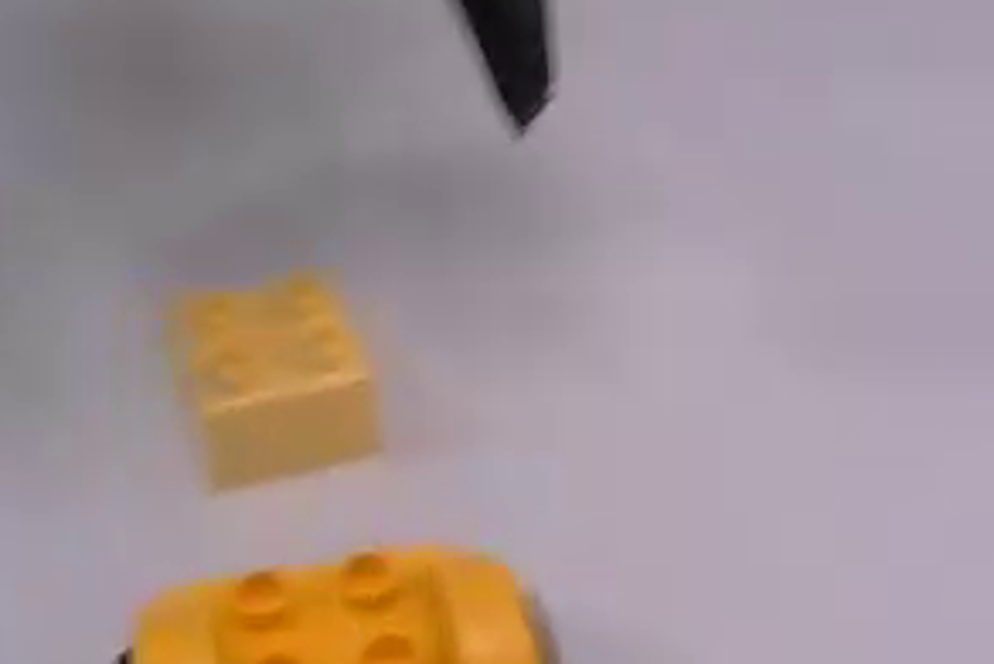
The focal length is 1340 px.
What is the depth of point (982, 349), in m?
0.266
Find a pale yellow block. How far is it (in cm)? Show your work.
Pixel: (270, 359)
Opposite edges: (257, 290), (297, 473)
Size in the image = √((297 - 257)² + (473 - 290)²) = 187 px
Actual size ≈ 3.6 cm
Depth = focal length · actual size / size in the image = 1340 · 3.6 / 187 = 25.8 cm
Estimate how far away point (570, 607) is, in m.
0.225
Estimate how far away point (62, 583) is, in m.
0.233
